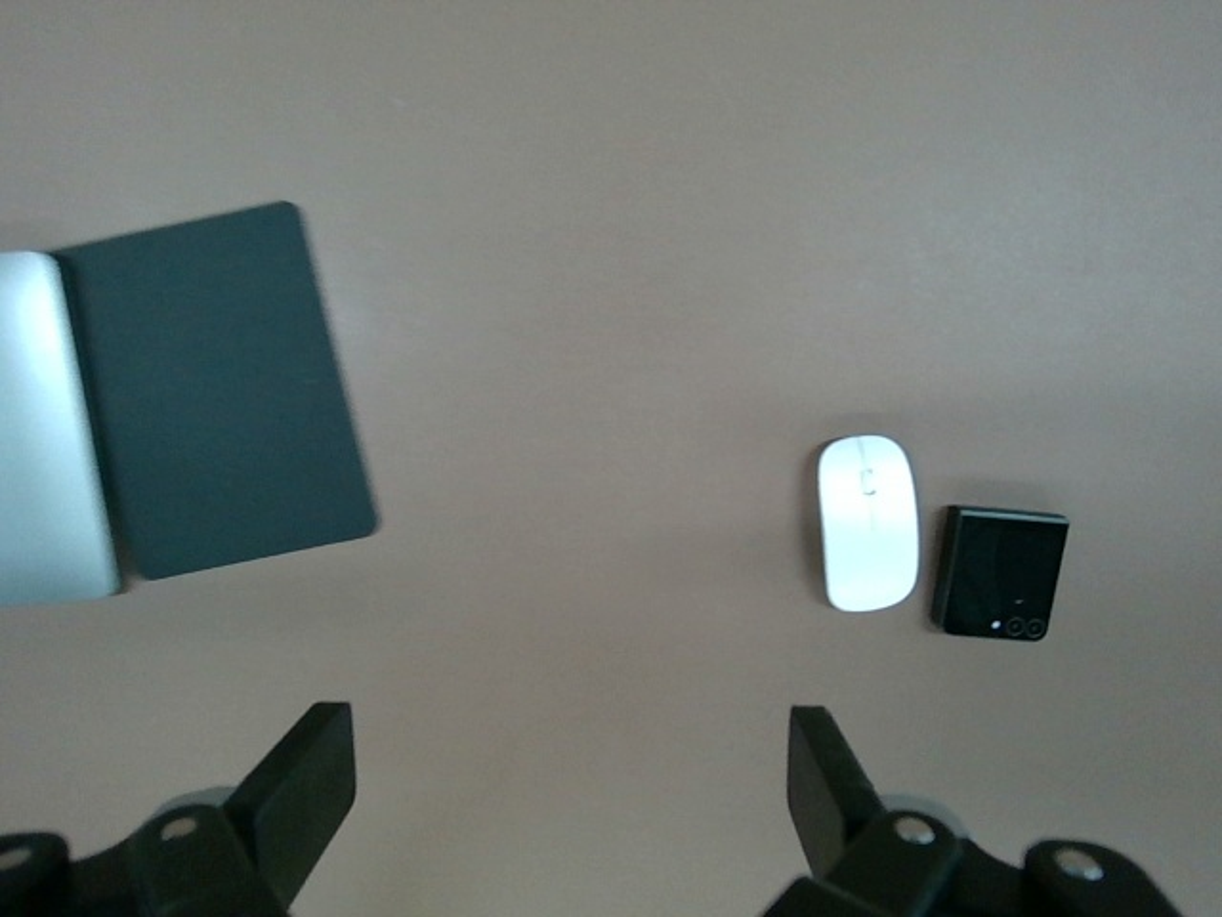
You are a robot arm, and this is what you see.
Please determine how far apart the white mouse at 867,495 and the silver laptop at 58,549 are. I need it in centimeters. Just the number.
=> 49.9
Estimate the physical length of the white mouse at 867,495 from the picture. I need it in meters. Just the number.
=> 0.111
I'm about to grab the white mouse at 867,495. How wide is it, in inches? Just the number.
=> 2.4
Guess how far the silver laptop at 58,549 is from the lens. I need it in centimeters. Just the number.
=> 45.2
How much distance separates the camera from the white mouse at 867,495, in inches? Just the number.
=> 17.8
